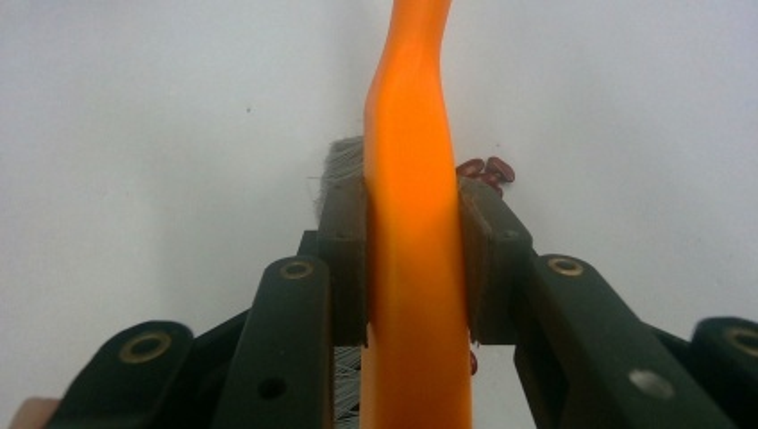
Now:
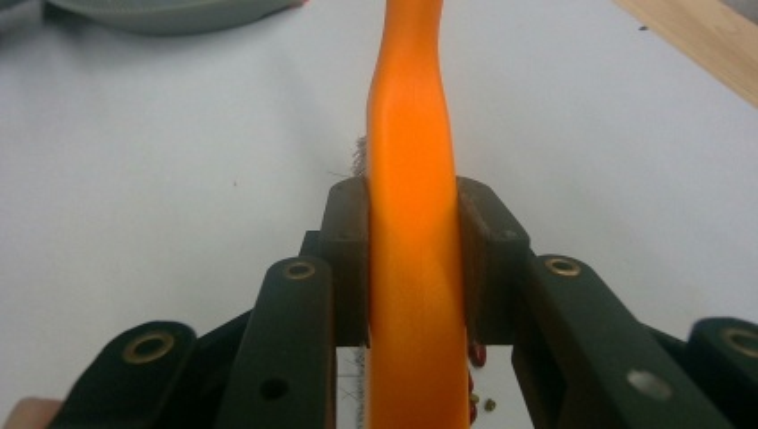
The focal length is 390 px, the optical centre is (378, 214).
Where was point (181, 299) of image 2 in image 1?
[167, 235]
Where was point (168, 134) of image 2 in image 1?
[181, 39]
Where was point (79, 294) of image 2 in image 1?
[58, 209]
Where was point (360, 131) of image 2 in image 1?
hidden
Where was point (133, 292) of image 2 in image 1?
[115, 217]
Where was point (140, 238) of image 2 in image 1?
[132, 157]
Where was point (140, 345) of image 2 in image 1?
on the gripper
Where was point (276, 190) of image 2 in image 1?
[294, 124]
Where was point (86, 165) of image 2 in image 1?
[85, 62]
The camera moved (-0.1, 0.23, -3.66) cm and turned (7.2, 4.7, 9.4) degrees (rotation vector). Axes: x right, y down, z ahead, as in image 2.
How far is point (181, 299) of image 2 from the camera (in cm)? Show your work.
Same point in image 1: (167, 235)
Lens distortion: small
Without the rotation = (167, 235) rotated by (-7.2, -4.7, -9.4) degrees = (130, 327)
Disparity in x = 130 - 181 = -51 px
Pixels from centre = 130 - 378 = -248 px
Depth = (focal length · move right - pixels from centre · move ahead) / disparity = (390 · (-0.1) - (-248) · (-3.66)) / (-51) = (-39 - 907.68) / (-51) = -946.68 / (-51) = 18.6 cm
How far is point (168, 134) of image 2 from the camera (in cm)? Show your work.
Same point in image 1: (181, 39)
Lens distortion: small
Without the rotation = (181, 39) rotated by (-7.2, -4.7, -9.4) degrees = (126, 125)
Disparity in x = 126 - 168 = -42 px
Pixels from centre = 126 - 378 = -252 px
Depth = (focal length · move right - pixels from centre · move ahead) / disparity = (390 · (-0.1) - (-252) · (-3.66)) / (-42) = (-39 - 922.32) / (-42) = -961.32 / (-42) = 22.9 cm
